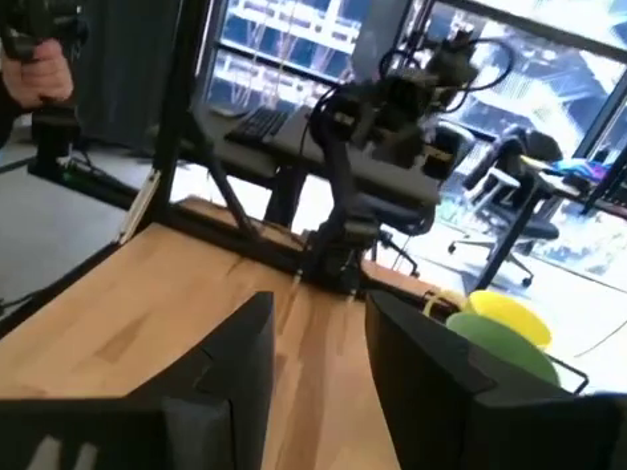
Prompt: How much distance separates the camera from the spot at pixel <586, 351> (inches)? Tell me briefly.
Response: From where the picture was taken, the spot at pixel <586, 351> is about 114.1 in away.

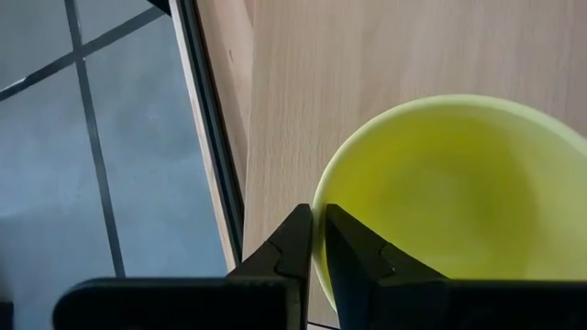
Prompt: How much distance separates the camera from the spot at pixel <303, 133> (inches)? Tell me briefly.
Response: From where the picture was taken, the spot at pixel <303, 133> is about 8.2 in away.

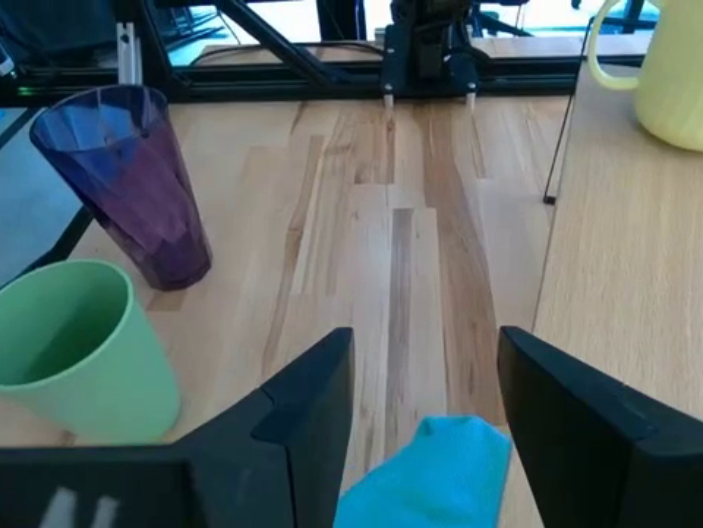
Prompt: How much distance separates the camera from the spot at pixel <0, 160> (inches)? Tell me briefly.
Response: From where the picture was taken, the spot at pixel <0, 160> is about 89.7 in away.

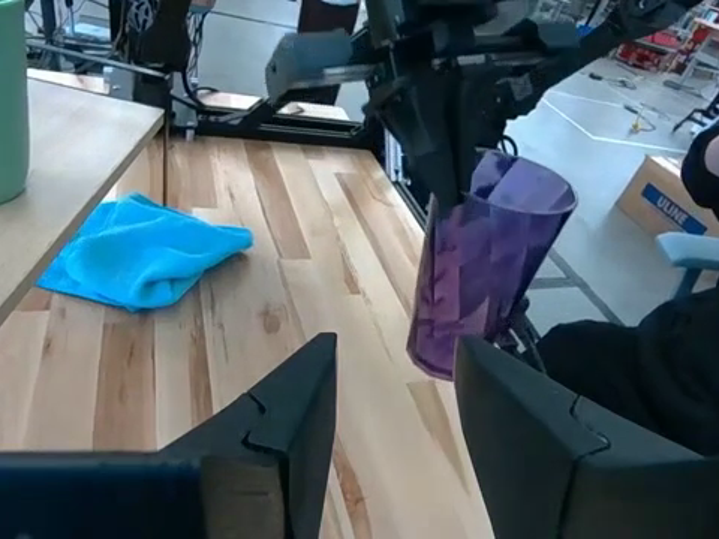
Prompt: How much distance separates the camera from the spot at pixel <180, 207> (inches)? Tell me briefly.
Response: From where the picture was taken, the spot at pixel <180, 207> is about 24.1 in away.

